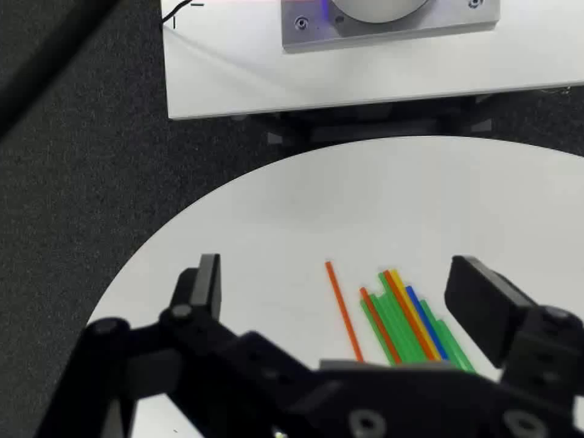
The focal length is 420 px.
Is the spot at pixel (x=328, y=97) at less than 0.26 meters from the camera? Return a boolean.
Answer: false
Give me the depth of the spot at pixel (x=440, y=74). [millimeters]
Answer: 550 millimeters
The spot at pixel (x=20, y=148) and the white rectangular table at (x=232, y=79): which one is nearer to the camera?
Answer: the white rectangular table at (x=232, y=79)
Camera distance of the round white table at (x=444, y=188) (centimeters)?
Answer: 56.9 centimeters
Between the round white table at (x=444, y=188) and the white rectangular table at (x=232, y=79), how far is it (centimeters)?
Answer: 32.5 centimeters
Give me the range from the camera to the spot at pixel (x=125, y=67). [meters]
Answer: 1.422 meters
